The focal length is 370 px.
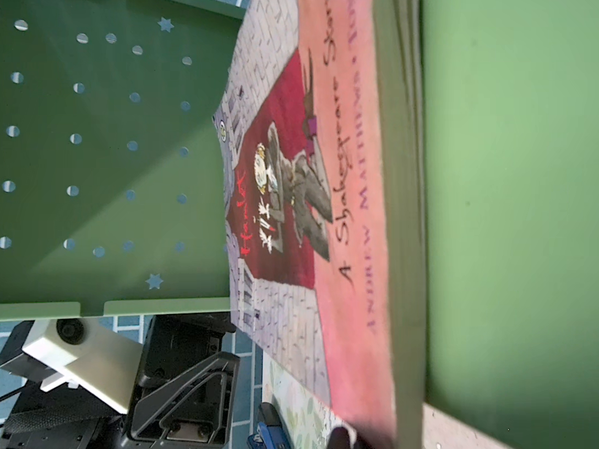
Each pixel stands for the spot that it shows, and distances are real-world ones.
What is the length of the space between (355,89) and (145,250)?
0.216 meters

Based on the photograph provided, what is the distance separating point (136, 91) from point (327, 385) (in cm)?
23.4

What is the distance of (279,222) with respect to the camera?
135 mm

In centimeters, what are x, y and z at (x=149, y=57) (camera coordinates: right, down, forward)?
(-9.8, -10.5, 26.8)

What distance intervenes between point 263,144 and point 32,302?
176 mm

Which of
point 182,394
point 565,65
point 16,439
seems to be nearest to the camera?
point 565,65

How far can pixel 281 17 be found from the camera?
114 mm

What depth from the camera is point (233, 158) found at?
20.7 cm

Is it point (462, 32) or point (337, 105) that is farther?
point (337, 105)

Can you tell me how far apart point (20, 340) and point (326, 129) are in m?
0.251

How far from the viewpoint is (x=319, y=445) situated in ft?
1.452

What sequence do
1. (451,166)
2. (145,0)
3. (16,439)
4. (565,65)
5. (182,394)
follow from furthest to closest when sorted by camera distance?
(16,439) → (145,0) → (182,394) → (451,166) → (565,65)

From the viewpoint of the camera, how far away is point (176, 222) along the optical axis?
0.262 m

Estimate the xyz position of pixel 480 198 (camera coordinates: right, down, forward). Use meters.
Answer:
(0.030, -0.004, 0.058)

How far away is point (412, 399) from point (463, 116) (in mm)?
49

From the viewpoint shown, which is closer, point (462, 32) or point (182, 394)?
point (462, 32)

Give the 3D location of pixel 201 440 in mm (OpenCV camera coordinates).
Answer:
(-61, 129, 245)

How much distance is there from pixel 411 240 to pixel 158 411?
21.9 cm

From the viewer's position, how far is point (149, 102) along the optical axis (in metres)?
0.265

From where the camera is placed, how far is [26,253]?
0.235m

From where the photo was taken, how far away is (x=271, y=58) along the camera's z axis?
127mm

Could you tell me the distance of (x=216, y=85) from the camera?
11.00 inches

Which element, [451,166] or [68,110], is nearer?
[451,166]
